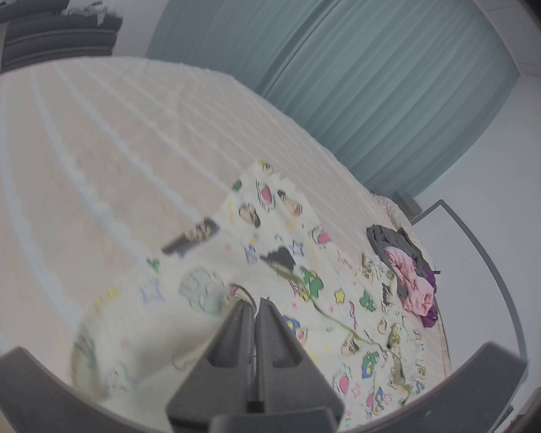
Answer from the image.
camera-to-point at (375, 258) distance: 43.3 cm
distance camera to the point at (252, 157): 36.2 cm
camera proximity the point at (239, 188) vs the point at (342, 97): The point at (239, 188)
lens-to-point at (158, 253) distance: 13.3 cm
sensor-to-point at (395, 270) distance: 48.3 cm
